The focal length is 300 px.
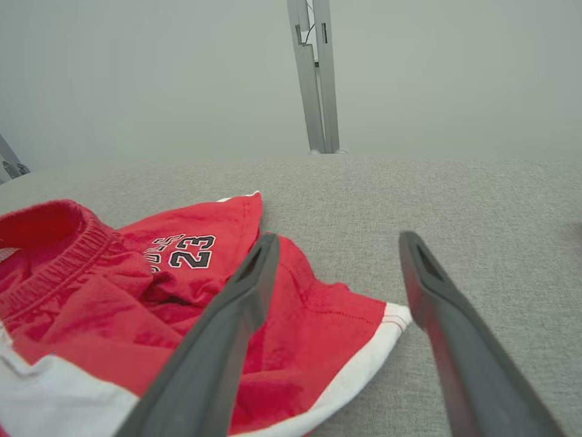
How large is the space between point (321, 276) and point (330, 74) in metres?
0.525

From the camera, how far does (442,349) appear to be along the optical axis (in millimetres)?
67

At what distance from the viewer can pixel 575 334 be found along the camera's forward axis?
16.2cm

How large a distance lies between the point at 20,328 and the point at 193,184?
0.762 feet

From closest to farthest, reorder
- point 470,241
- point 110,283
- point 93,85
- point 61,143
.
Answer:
point 110,283
point 470,241
point 93,85
point 61,143

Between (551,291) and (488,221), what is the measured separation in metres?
0.078

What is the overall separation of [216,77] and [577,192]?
0.687m

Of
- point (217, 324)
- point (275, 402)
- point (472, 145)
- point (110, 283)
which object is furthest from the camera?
point (472, 145)

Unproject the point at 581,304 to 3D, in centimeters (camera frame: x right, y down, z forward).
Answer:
(19.4, 5.8, 17.4)

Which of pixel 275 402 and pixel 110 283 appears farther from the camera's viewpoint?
pixel 110 283

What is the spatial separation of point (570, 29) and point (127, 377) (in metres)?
0.764

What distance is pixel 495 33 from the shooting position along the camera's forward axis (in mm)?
492

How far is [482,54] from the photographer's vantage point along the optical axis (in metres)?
0.517

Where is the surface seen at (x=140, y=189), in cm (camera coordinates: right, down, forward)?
(-19.0, -3.8, 40.3)

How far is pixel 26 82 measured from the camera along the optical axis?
2.731 ft

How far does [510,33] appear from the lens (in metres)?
0.485

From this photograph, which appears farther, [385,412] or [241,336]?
[385,412]

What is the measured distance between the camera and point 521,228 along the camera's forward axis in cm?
23.5

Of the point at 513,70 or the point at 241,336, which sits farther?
the point at 513,70

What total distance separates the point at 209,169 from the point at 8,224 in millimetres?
226

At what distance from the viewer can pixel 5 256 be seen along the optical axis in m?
0.241

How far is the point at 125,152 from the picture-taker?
892mm

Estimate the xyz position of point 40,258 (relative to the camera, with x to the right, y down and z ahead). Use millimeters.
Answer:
(-191, 31, 246)
